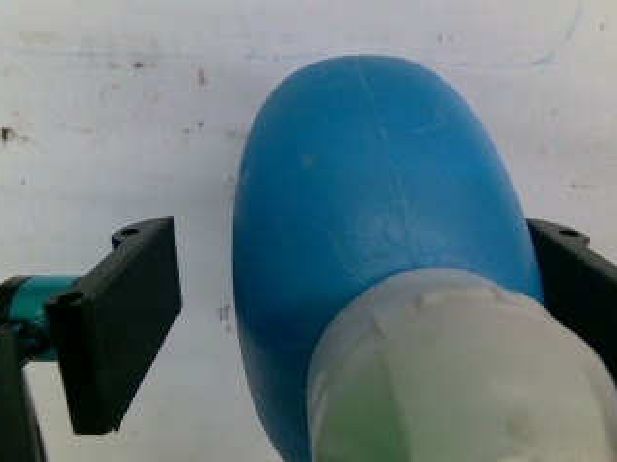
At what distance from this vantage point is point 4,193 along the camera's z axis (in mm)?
214

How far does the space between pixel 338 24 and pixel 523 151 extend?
0.121 metres

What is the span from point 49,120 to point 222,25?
0.100m

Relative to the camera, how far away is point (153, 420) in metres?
0.242

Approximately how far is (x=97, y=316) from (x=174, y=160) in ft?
0.524

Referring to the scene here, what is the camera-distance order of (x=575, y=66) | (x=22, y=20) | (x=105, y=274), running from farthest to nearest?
(x=575, y=66)
(x=22, y=20)
(x=105, y=274)

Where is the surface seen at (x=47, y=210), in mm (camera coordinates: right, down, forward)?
(-137, -11, 218)

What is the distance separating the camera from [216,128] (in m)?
0.217

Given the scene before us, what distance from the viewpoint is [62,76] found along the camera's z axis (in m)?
0.207

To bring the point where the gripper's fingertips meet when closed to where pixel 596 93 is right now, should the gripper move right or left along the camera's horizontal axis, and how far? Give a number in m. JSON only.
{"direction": "right", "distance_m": 0.149}

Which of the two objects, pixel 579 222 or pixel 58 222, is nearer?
pixel 58 222

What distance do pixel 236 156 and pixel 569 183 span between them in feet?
0.611

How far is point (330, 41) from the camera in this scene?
214 mm

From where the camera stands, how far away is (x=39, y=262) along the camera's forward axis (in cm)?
22.2

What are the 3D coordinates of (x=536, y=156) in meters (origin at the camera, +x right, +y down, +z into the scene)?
(0.126, -0.041, 0.232)

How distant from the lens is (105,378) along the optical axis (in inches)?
2.88

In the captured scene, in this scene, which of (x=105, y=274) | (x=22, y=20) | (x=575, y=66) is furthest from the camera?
(x=575, y=66)

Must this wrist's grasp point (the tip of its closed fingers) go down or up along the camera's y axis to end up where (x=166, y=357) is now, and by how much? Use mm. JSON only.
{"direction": "down", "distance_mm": 64}

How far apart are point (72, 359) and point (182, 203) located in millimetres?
158

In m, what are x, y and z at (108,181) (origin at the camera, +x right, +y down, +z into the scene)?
(-0.105, -0.026, 0.217)

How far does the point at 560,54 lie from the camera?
22.3cm

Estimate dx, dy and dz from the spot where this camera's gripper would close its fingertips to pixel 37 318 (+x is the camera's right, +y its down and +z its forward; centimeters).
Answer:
(-5.9, 0.9, -3.7)

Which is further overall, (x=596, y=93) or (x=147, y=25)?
(x=596, y=93)

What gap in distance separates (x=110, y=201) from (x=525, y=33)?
0.773 feet

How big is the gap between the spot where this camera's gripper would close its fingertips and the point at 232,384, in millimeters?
160

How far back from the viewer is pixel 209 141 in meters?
0.218

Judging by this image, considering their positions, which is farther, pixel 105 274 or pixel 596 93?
pixel 596 93
